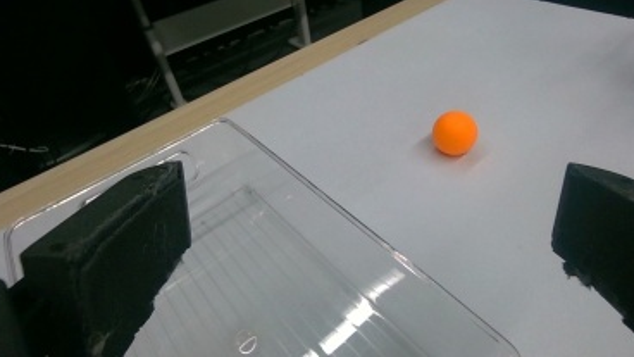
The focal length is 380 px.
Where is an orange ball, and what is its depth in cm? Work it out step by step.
Pixel: (455, 128)
Edges: (433, 132), (478, 132)
Span in the image = 478 - 433 = 45 px
Physical span ≈ 4.0 cm
Depth = focal length * physical span / span in the image = 380 * 4.0 / 45 = 33.8 cm
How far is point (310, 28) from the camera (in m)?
2.360
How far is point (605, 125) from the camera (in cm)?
36.7
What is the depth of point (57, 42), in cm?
116.5
